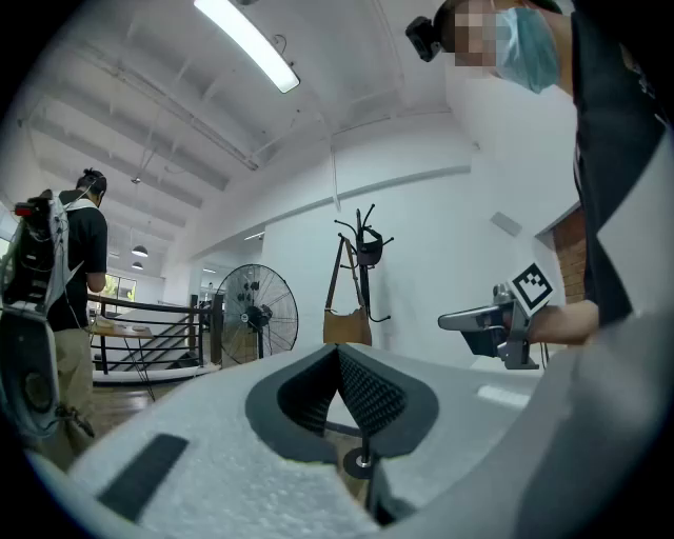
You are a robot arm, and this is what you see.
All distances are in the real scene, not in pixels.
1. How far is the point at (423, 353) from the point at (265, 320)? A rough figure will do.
approx. 1.18 metres
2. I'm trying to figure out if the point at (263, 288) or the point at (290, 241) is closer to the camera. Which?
the point at (263, 288)
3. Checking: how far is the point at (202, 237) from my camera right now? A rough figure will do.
approx. 2.79 metres
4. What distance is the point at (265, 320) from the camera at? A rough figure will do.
approx. 1.14 metres
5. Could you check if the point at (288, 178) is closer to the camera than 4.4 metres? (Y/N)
Y
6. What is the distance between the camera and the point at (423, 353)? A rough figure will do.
approx. 0.94 metres
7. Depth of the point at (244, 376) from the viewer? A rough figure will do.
approx. 0.06 metres
